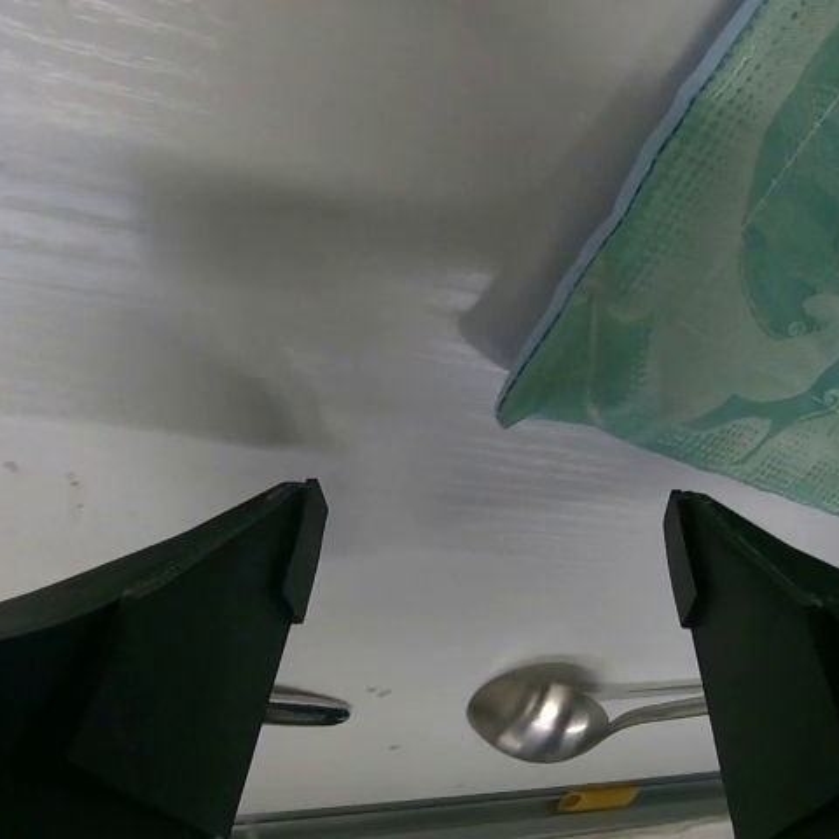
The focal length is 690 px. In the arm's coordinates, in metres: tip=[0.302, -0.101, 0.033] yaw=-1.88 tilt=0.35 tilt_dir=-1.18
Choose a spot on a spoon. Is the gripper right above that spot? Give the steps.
Spoon: at (539, 715)
Spot straight below the gripper: (469, 443)
Offset right in the picture ≈ 0.019 m
Offset up in the picture ≈ -0.129 m
Picture right, in the arm's axes = (cos(yaw), sin(yaw)) = (cos(-1.88), sin(-1.88)) = (-0.304, -0.953)
Picture up, in the arm's axes = (-sin(yaw), cos(yaw)) = (0.953, -0.304)
Move = offset right · picture right + offset up · picture up = 0.019 · (-0.304, -0.953) + (-0.129) · (0.953, -0.304) = (-0.129, 0.021) m
Target = tip + move = (0.302, -0.101) + (-0.129, 0.021) = (0.173, -0.080) m
Length of the move = √((-0.129)² + 0.021²) = 0.131 m
Lined up (within 0.02 m)? 0.131 ≥ 0.02, so no
